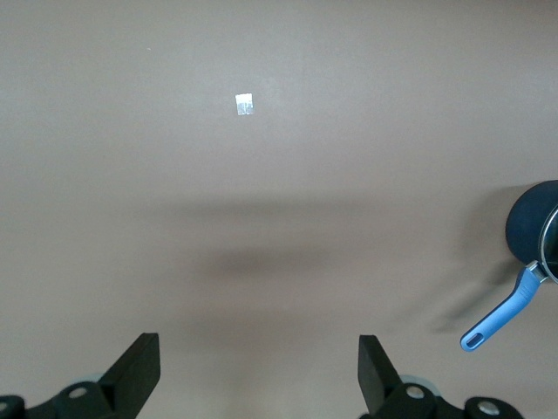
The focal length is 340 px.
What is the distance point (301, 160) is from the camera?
544 millimetres

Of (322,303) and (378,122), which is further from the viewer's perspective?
(322,303)

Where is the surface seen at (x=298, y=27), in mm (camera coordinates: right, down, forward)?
(25, -278, 504)

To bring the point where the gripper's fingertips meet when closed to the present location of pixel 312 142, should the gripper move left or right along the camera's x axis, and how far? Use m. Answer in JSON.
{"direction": "right", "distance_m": 0.060}

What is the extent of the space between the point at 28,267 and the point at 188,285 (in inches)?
10.58

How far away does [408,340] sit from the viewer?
62.1cm

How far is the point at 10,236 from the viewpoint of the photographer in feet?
1.808

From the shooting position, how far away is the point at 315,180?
0.552m

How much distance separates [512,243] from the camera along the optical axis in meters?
0.578

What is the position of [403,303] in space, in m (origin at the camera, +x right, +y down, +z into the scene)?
(0.218, 0.161, 0.605)

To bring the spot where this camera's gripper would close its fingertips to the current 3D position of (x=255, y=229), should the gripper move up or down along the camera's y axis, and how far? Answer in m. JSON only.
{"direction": "up", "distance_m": 0.036}

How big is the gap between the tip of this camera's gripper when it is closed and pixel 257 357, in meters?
0.495

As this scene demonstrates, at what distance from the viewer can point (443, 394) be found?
2.126 ft

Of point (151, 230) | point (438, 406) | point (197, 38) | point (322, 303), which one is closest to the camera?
point (438, 406)

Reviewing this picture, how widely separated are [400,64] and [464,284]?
15.51 inches

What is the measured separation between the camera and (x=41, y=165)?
1.738 ft

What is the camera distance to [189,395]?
0.627m

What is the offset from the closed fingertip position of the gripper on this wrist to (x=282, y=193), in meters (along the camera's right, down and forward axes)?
(0.012, -0.095, 0.390)

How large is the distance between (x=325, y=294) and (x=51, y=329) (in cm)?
48.6

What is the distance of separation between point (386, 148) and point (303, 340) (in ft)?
1.200

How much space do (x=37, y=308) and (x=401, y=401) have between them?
672 millimetres

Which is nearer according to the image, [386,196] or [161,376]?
[386,196]

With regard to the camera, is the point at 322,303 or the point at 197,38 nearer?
the point at 197,38

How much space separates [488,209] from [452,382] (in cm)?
33.9

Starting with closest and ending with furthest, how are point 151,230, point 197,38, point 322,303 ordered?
point 197,38 < point 151,230 < point 322,303

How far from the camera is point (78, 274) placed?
569 millimetres

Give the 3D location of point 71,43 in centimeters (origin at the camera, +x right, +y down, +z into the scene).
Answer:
(-31.2, -25.1, 49.5)
